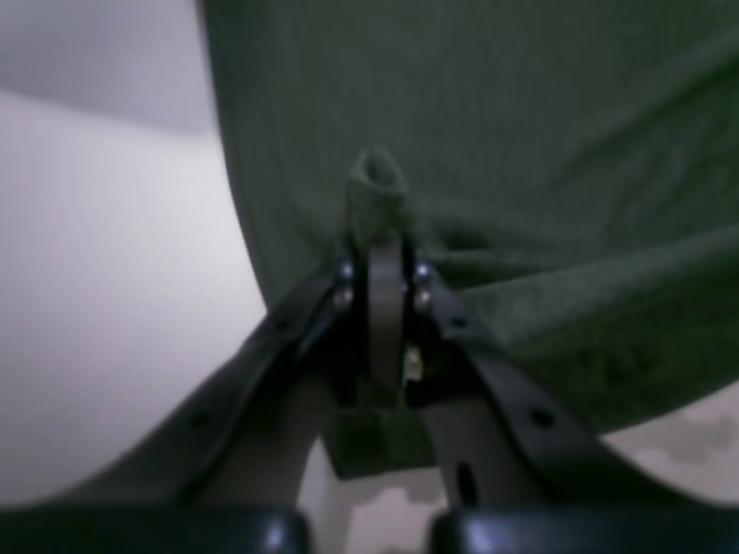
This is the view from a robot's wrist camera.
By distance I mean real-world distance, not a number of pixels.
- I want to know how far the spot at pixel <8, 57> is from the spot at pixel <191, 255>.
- 155 millimetres
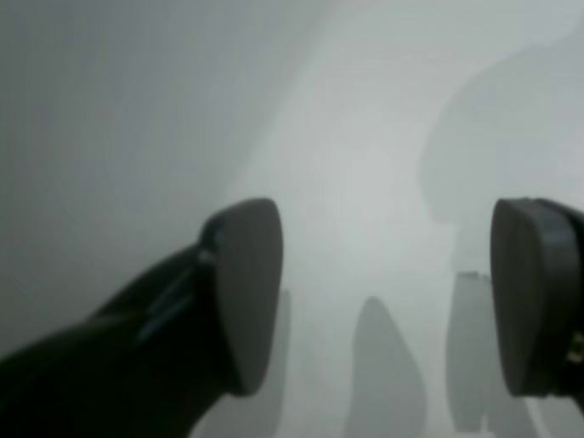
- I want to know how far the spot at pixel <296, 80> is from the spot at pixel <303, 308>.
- 87 millimetres
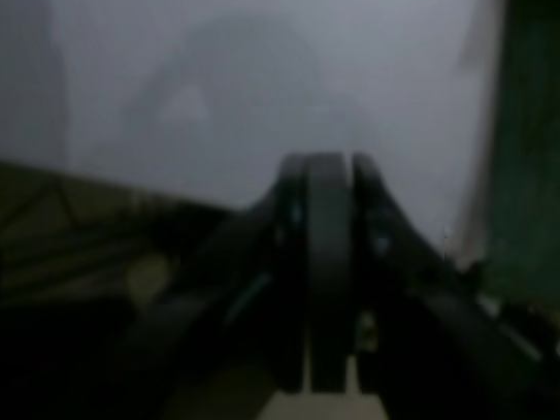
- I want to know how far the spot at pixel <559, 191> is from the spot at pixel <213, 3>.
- 143 millimetres
